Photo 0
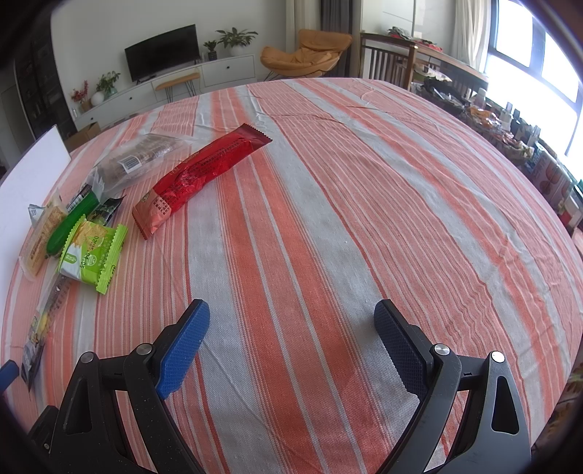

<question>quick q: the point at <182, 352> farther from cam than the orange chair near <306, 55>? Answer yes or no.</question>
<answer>No.</answer>
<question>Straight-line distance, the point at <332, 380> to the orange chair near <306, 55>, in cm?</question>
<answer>Approx. 221.4 centimetres.</answer>
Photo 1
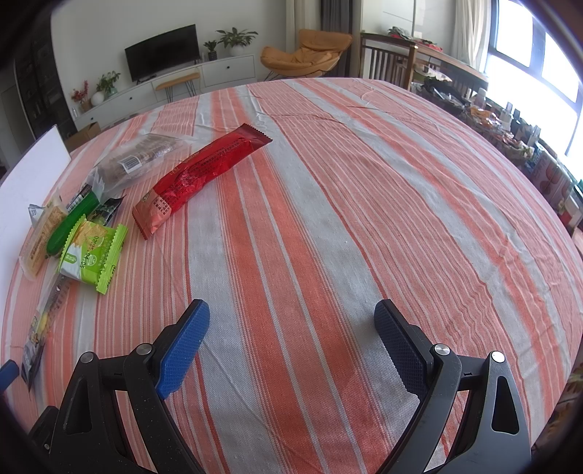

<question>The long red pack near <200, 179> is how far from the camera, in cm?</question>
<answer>Approx. 16.3 centimetres.</answer>
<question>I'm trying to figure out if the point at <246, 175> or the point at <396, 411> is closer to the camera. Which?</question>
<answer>The point at <396, 411>.</answer>
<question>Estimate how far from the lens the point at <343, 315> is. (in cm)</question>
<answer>Approx. 11.1 centimetres.</answer>
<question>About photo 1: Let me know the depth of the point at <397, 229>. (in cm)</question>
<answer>Approx. 14.4 centimetres.</answer>
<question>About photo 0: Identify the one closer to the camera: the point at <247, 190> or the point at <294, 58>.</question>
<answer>The point at <247, 190>.</answer>
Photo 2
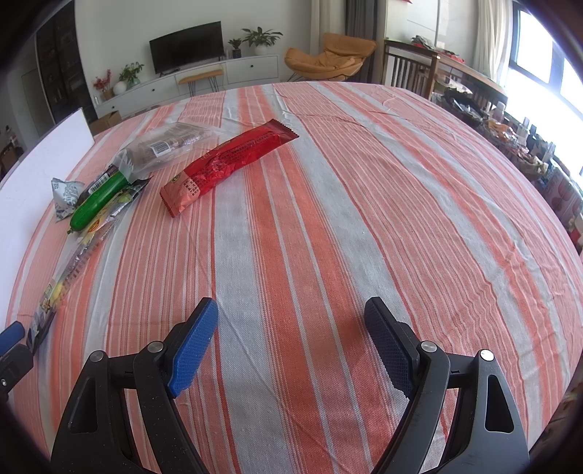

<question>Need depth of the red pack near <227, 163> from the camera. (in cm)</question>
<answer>Approx. 17.4 centimetres.</answer>
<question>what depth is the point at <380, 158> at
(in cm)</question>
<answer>Approx. 20.7 centimetres.</answer>
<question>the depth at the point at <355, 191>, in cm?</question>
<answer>Approx. 17.4 centimetres.</answer>
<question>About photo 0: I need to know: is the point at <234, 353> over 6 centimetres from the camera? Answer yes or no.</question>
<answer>Yes.</answer>
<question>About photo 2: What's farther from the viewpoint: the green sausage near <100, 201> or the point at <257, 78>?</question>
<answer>The point at <257, 78>.</answer>
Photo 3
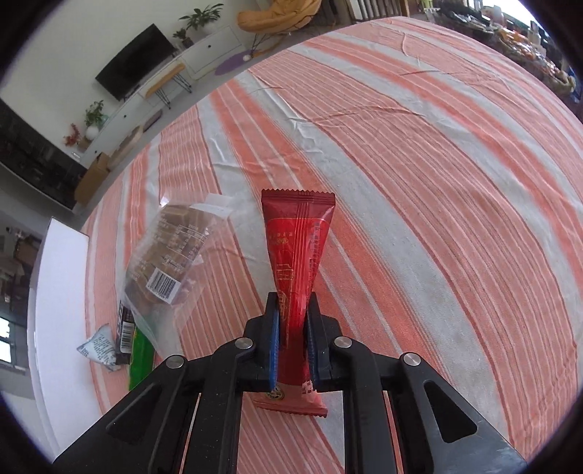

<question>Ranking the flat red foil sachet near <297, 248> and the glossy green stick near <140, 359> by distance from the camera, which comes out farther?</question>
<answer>The glossy green stick.</answer>
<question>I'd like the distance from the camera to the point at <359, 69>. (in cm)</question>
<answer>Approx. 19.4 centimetres.</answer>
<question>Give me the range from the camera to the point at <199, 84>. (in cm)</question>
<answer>Approx. 171.6 centimetres.</answer>
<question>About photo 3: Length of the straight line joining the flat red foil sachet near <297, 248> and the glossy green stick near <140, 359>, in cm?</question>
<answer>Approx. 17.1 centimetres.</answer>
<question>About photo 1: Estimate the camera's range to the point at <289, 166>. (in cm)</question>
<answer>Approx. 19.2 centimetres.</answer>
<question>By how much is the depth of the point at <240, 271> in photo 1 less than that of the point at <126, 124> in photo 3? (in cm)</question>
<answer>163.9 centimetres.</answer>
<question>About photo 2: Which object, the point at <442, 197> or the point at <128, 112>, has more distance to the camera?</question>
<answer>The point at <128, 112>.</answer>
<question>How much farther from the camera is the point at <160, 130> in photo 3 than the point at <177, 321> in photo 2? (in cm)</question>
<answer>147.9 centimetres.</answer>
